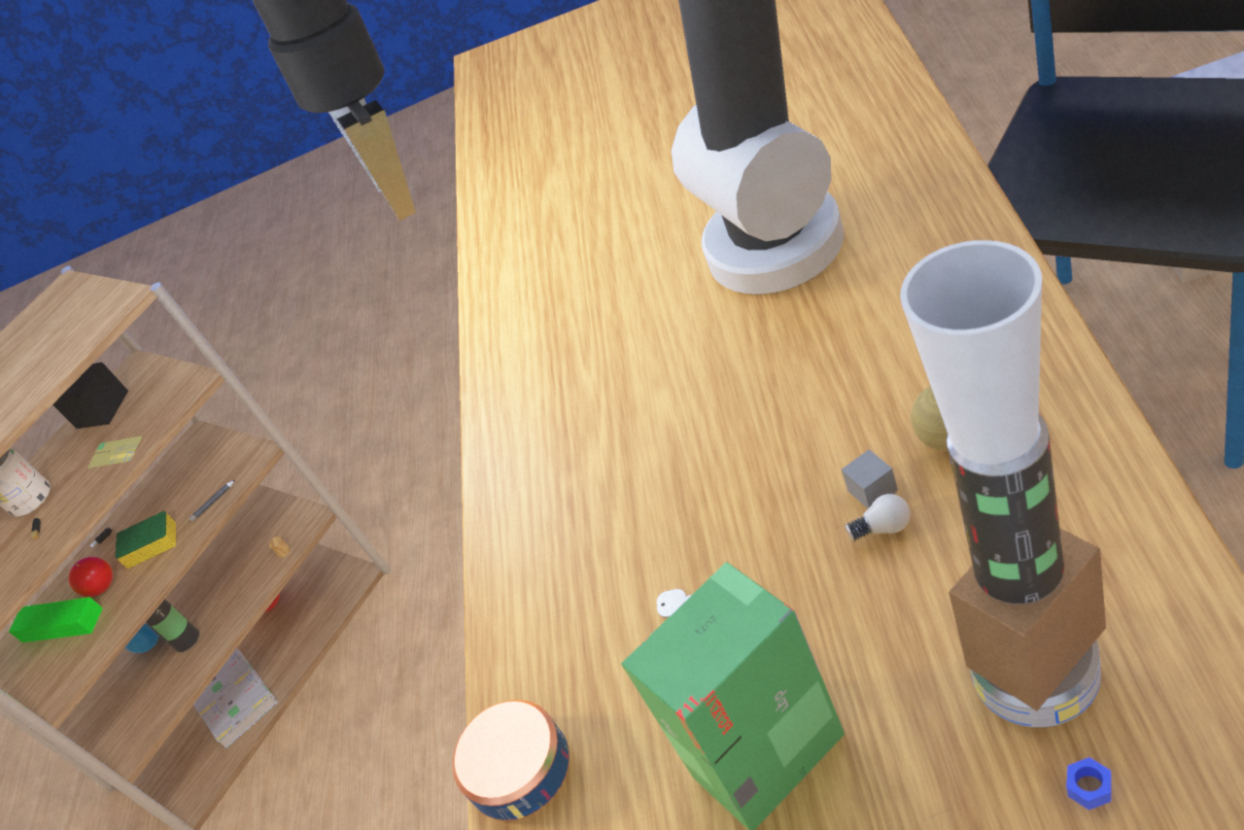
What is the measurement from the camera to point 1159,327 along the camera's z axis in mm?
2146

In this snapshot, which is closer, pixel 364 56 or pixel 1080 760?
pixel 1080 760

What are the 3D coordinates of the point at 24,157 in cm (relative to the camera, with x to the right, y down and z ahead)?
(-181.4, -78.1, 354.5)

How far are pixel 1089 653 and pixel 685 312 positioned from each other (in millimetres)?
553

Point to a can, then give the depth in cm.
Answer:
(1012, 522), 64.7 cm

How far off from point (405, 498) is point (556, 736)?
1.690 metres

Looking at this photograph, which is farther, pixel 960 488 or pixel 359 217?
pixel 359 217

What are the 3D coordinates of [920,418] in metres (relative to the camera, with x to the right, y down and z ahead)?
(0.241, 0.003, 0.941)

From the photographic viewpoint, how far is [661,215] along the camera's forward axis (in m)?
1.321

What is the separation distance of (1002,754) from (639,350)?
546mm

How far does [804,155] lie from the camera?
1.089 meters

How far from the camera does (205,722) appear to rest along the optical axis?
221.1 centimetres

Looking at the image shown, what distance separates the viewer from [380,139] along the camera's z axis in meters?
0.893

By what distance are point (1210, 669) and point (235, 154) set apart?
348.3cm

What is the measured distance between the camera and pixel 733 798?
0.767 meters

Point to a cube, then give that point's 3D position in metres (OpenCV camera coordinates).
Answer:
[869, 478], at (0.199, 0.051, 0.937)

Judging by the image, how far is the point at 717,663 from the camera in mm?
711

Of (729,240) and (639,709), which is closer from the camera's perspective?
(639,709)

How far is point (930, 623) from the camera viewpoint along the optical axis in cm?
86.6
